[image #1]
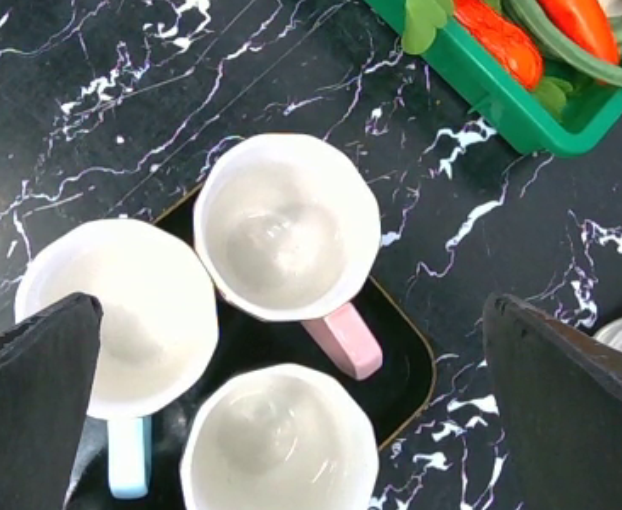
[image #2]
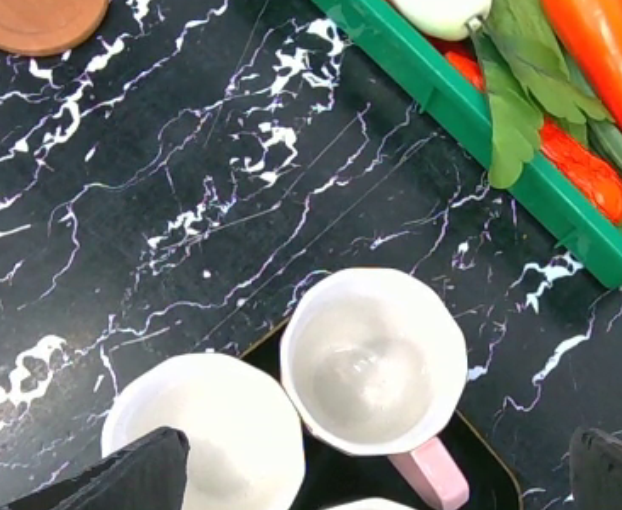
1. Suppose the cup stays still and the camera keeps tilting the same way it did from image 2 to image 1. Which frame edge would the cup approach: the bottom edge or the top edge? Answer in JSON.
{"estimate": "the top edge"}
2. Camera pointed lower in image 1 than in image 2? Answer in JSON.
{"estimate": "yes"}
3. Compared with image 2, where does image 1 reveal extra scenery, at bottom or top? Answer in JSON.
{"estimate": "bottom"}
